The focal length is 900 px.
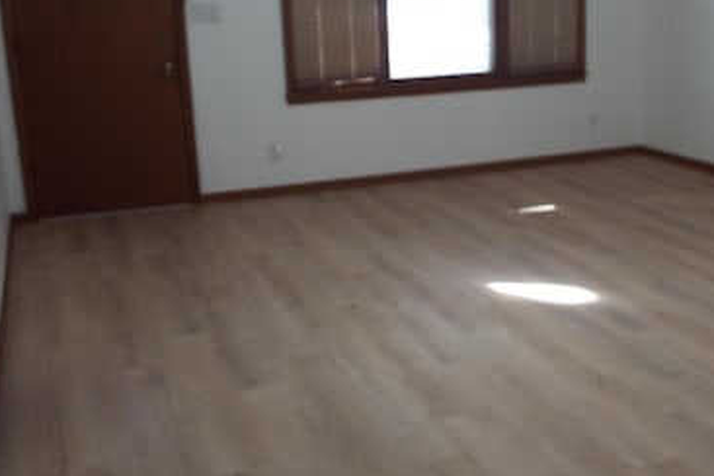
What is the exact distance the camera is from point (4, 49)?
5667 millimetres

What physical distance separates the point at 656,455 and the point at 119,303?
8.81 feet

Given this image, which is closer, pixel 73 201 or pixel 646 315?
pixel 646 315

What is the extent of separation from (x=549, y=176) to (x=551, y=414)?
385 centimetres

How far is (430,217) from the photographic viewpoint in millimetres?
5643

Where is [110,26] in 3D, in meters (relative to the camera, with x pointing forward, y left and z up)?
(5.80, 1.53, 1.33)

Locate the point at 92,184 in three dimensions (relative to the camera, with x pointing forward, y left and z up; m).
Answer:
(6.00, 1.68, 0.35)

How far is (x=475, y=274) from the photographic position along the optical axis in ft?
14.8

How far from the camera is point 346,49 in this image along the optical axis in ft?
20.7

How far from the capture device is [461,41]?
6.66m

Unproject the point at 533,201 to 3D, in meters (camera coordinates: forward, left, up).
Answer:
(5.91, -1.18, 0.24)

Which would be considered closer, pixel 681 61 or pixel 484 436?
pixel 484 436

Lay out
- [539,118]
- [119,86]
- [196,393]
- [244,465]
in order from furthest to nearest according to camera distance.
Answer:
1. [539,118]
2. [119,86]
3. [196,393]
4. [244,465]

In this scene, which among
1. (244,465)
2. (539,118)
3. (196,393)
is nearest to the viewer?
(244,465)

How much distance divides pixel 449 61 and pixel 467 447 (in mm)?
4290

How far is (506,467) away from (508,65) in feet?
14.9

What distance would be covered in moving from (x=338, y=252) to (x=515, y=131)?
247cm

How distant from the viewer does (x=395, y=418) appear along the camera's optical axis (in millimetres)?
3088

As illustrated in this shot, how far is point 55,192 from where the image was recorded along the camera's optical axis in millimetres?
5940

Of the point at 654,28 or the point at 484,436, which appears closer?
the point at 484,436

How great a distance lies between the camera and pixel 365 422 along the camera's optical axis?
3.08 meters

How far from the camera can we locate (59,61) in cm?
577

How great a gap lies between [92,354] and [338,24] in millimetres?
3231
